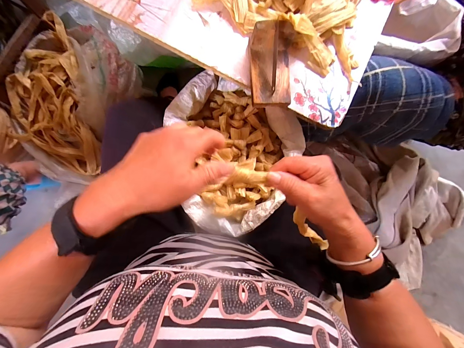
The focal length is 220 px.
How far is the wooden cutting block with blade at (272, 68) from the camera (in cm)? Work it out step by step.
Edge pixels: (266, 20), (271, 105)
Physical span ~ 12.9 cm
Apparent span = sqrt((271 - 266)**2 + (105 - 20)**2) = 85 px
Depth = focal length * physical span / apparent span = 220 * 12.9 / 85 = 33.4 cm
